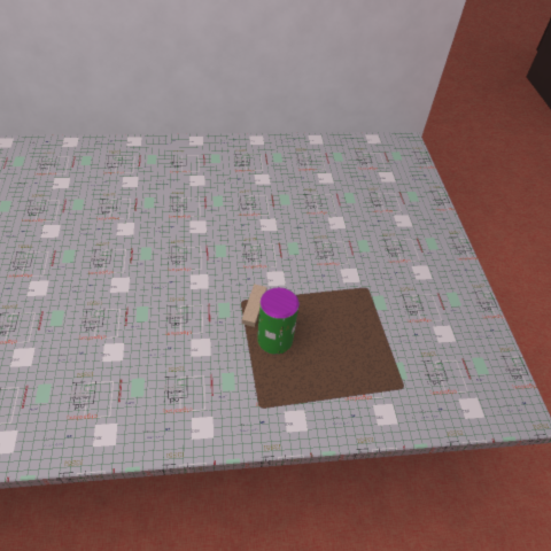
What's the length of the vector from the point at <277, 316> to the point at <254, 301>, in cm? 15.5 centimeters.
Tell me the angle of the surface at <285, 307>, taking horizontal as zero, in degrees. 1 deg.
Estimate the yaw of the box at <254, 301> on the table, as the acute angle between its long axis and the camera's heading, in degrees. 9 deg.
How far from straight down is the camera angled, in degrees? 40 deg.
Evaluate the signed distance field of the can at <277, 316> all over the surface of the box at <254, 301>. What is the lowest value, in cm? 1.4 centimeters.
